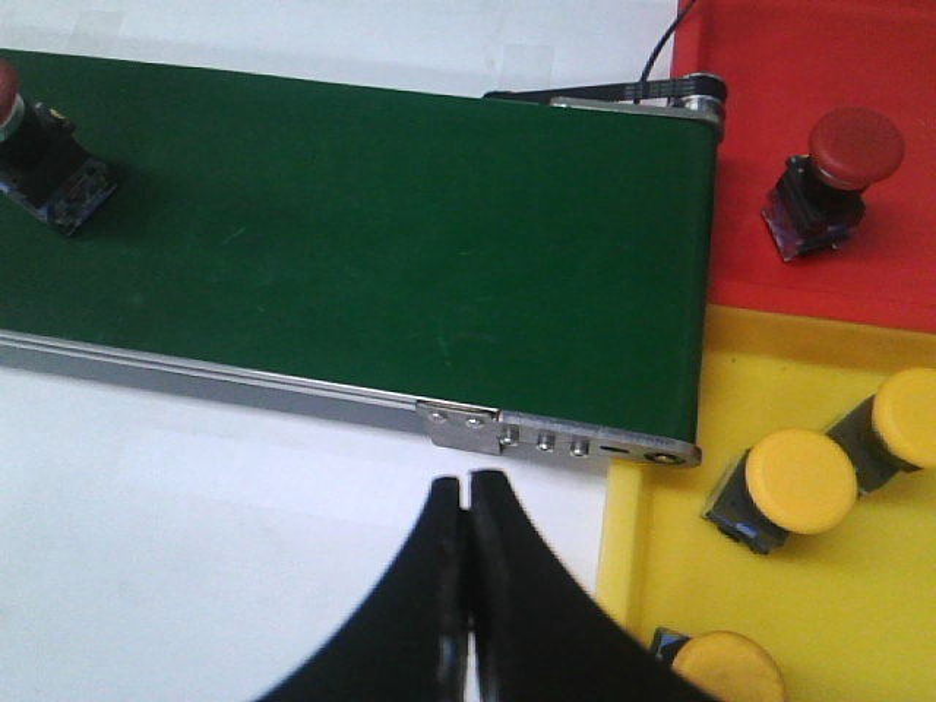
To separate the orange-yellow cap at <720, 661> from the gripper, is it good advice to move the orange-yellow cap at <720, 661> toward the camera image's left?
no
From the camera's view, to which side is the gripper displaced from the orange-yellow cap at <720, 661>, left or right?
left
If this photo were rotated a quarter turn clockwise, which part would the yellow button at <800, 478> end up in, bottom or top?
bottom
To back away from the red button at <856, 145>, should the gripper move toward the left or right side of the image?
left
